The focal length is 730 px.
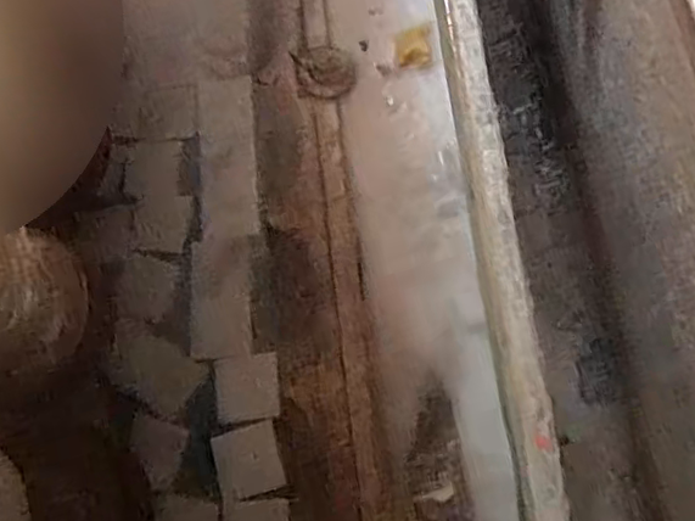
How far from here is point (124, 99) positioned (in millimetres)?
613

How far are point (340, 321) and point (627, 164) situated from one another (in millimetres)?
256

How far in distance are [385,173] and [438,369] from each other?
16.1 centimetres

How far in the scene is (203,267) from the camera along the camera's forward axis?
1.892 feet

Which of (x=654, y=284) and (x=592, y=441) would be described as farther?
(x=592, y=441)

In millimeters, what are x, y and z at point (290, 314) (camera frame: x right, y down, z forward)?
(-44, 41, 561)

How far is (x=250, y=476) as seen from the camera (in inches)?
20.76

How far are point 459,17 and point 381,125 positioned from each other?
0.146 meters

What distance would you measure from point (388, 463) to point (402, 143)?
0.812ft

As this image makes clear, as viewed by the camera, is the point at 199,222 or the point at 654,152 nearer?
the point at 654,152

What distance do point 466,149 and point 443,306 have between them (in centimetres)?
15.3

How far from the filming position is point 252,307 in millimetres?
565

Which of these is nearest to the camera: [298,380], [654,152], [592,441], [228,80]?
[654,152]

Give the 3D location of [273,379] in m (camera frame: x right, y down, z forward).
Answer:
(-0.055, 0.088, 0.545)

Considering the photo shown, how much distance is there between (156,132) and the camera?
0.609 metres

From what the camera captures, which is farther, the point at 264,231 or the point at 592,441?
the point at 592,441

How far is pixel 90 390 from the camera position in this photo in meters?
0.542

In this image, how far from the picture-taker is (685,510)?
61.8 centimetres

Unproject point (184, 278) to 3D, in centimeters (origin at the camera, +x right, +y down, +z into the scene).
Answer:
(-12.8, 1.4, 57.4)

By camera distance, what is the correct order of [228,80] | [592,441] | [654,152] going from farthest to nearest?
[592,441] → [228,80] → [654,152]

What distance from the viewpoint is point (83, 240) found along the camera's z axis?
576mm

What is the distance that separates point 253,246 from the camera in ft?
1.899

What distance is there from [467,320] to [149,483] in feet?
0.850
